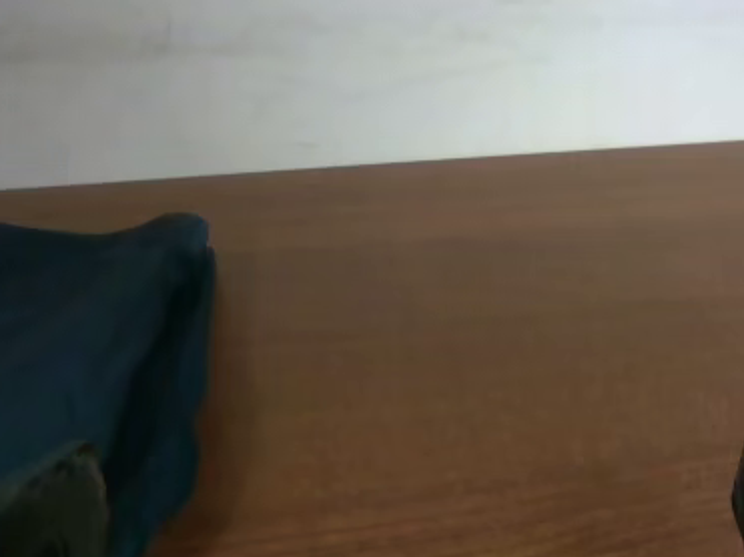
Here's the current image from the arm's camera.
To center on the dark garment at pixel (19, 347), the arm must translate left.
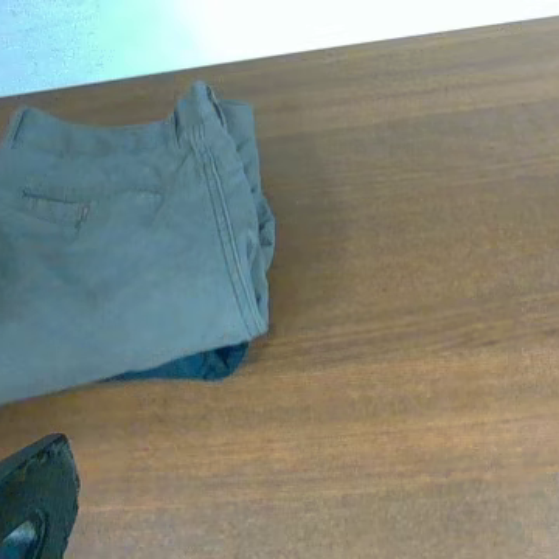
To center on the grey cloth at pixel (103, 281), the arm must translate left.
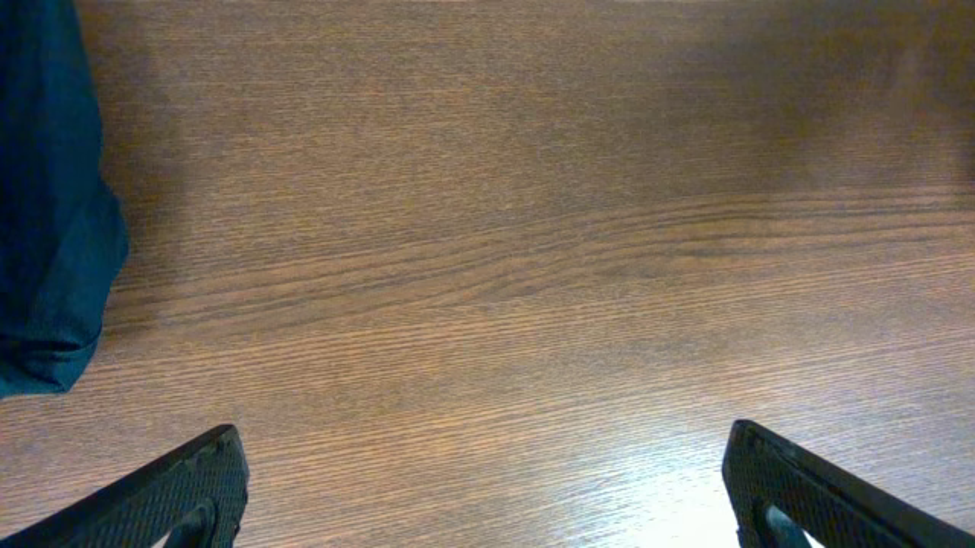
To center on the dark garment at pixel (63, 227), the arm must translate left.
